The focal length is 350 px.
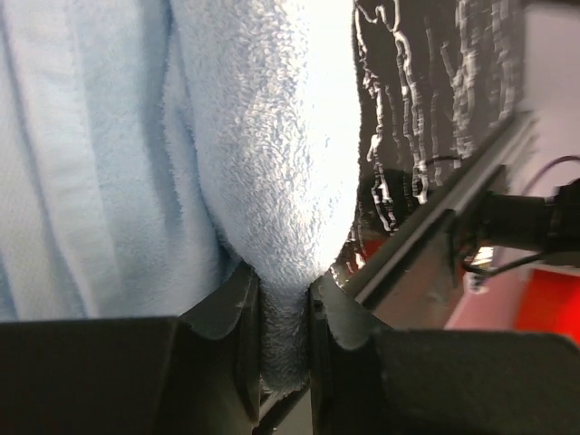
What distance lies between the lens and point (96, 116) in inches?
4.76

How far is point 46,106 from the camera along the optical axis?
0.363 ft

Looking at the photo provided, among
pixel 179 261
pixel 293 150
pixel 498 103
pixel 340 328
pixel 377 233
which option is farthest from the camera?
pixel 498 103

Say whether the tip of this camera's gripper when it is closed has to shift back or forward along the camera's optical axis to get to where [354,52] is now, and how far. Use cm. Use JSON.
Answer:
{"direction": "forward", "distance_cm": 7.2}

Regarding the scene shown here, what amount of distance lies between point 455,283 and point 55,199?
390 mm

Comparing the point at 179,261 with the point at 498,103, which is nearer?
the point at 179,261

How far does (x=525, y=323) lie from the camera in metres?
0.584

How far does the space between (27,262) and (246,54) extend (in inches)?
3.75

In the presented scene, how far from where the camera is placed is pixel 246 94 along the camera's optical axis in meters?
0.107

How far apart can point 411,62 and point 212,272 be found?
8.96 inches

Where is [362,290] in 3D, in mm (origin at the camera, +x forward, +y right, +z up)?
(263, 53, -52)

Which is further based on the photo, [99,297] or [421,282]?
[421,282]

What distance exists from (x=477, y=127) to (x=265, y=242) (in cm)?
38.5

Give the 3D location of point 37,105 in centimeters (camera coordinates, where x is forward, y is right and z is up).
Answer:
(10.9, -7.9, 3.6)

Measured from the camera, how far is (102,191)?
0.412 feet

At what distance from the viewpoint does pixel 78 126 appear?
0.386 ft

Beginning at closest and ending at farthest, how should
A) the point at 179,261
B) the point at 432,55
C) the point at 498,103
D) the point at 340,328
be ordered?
the point at 340,328 < the point at 179,261 < the point at 432,55 < the point at 498,103

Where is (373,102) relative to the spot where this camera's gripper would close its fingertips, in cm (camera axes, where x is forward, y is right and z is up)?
(9.4, 5.9, 10.1)

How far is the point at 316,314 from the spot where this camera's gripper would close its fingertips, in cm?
6.0

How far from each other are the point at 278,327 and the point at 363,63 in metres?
0.187

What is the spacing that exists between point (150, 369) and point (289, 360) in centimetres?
9.0

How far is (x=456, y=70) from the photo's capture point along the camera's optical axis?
0.340 meters

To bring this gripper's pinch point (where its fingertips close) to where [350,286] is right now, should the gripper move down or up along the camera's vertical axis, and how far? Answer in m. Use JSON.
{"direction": "down", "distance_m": 0.027}

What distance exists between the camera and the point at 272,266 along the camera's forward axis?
0.110 metres

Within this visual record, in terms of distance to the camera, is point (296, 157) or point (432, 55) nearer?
point (296, 157)

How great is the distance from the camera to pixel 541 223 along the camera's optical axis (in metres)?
0.368

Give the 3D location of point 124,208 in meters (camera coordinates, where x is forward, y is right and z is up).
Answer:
(0.132, -0.062, 0.004)
